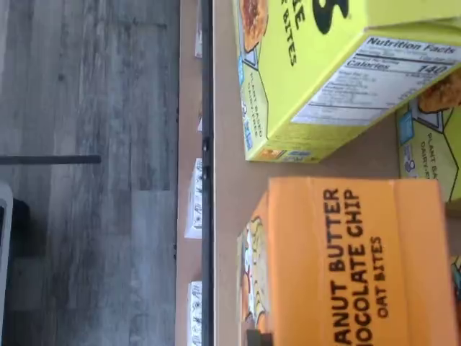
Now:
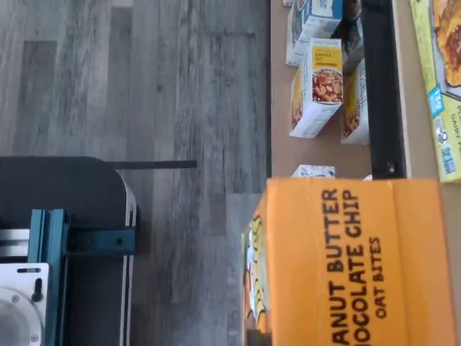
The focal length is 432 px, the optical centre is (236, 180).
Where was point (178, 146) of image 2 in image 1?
[80, 140]
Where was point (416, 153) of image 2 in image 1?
[222, 128]
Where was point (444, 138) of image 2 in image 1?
[245, 111]
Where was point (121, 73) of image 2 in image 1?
[19, 62]
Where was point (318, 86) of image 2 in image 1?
hidden
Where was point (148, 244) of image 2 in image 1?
[43, 245]
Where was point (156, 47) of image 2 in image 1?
[59, 34]
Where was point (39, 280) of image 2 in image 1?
out of view
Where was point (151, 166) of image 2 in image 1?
[49, 162]
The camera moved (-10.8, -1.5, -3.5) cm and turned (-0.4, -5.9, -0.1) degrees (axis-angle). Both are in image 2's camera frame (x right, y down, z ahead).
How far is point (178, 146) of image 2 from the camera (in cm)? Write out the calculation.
Same point in image 1: (80, 140)
Lens distortion: small
With the camera's turn undone = (80, 140) rotated by (0.4, 5.9, 0.1) degrees = (129, 138)
Parallax in x = 129 − 178 = -49 px
Pixels from centre = 129 − 236 = -107 px
Depth = (focal length × move right − pixels from centre × move ahead) / parallax = (432 × (-10.8) − (-107) × (-3.5)) / (-49) = (-4665.6 − 374.5) / (-49) = -5040.1 / (-49) = 102.9 cm
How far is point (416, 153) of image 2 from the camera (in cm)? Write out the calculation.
Same point in image 1: (222, 128)
Lens distortion: small
With the camera's turn undone = (222, 128) rotated by (0.4, 5.9, 0.1) degrees = (267, 125)
Parallax in x = 267 − 416 = -149 px
Pixels from centre = 267 − 236 = 31 px
Depth = (focal length × move right − pixels from centre × move ahead) / parallax = (432 × (-10.8) − 31 × (-3.5)) / (-149) = (-4665.6 − (-108.5)) / (-149) = -4557.1 / (-149) = 30.6 cm
